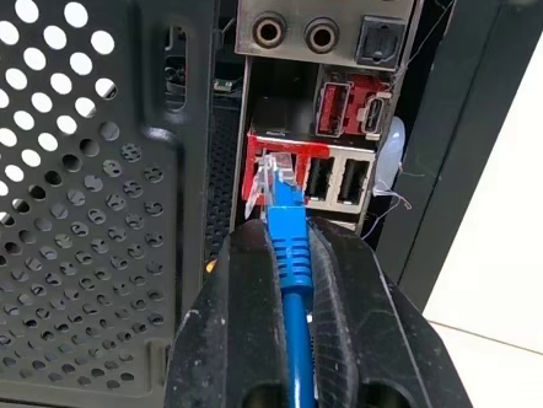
[request] Order the point at [224, 363] and the red-framed port @ [252, 170] by distance to the camera: which is closest?
[reply] point at [224, 363]
[request] how far away is the point at [1, 207] from the camera in this shot
(Unit: millimetres) Leave out the unit.
[reply] 129
[request] How far would I have to move to get from the red-framed port @ [252, 170] to the point at [224, 363] in a straight line, in millimetres? Leave out the unit.
[reply] 72
[request] i need the depth for the point at [339, 331]
(Unit: millimetres) Leave out the unit.
[reply] 67
[request] Let me know whether the point at [494, 323] is farther from the camera than 400 mm.
[reply] no
[request] What distance separates the point at [7, 305] from the camera, in millimetres? Leave out the unit.
[reply] 151
